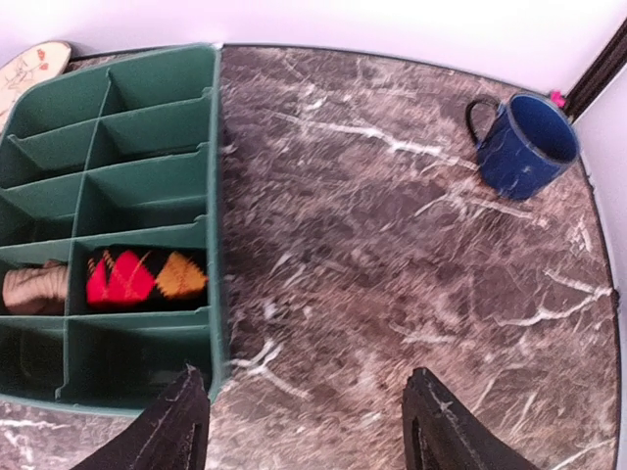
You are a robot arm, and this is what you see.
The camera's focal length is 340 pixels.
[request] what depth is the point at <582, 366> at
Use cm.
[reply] Estimated at 24.8 cm.
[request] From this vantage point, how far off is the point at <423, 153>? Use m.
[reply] The camera is 0.333 m from the point at <423, 153>.
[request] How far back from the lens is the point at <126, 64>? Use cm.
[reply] Maybe 26.5 cm.
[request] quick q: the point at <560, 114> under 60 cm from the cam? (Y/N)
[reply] Y.
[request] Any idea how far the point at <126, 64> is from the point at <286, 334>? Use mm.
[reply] Somewhere around 291 mm.
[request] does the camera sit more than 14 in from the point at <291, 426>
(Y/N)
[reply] N.
